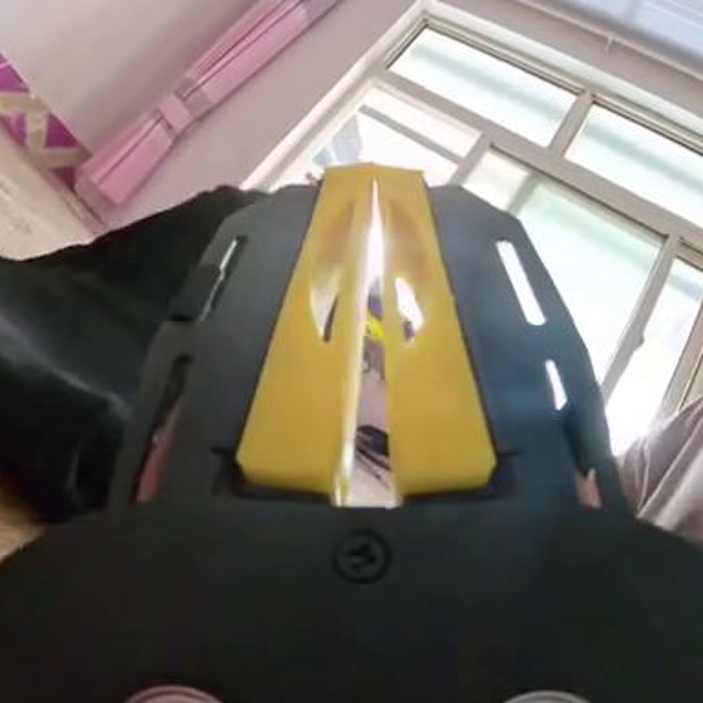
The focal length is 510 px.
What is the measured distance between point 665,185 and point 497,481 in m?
3.693

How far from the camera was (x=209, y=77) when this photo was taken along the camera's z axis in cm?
318.4

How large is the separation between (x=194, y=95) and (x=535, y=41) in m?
2.516

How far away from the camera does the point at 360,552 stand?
0.062 m

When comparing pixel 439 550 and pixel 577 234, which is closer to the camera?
pixel 439 550

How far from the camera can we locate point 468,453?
7.4 cm

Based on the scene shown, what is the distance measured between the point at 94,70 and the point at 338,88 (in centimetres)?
176.3

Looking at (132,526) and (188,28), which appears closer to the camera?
(132,526)

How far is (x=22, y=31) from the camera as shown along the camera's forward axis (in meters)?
2.331

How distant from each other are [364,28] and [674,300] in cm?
294.5

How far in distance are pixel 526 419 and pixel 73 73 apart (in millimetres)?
3775

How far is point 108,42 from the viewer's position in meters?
2.827

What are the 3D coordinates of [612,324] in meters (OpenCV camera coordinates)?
(1.539, -0.084, 2.866)

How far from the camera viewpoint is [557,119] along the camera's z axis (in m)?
3.113

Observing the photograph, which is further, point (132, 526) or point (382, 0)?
point (382, 0)

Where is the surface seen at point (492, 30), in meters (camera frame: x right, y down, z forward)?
(1.045, -2.276, 3.124)

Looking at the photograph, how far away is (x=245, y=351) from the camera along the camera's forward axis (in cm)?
8.4

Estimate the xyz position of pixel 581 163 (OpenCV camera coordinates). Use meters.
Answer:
(1.542, -1.166, 3.034)

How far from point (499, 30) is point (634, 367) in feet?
8.302

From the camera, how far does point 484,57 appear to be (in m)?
3.300

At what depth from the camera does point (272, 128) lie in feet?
10.708
